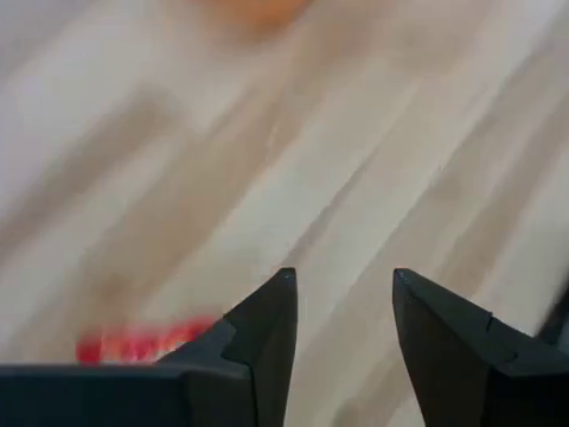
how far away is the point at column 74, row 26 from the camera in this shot ~23.2 cm
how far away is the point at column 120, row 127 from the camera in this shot ~23.3 cm
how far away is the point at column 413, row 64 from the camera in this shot ~28.0 cm
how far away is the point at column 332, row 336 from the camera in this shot ~24.8 cm
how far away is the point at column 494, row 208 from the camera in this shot ~28.4 cm
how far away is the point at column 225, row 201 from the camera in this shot ~24.2 cm
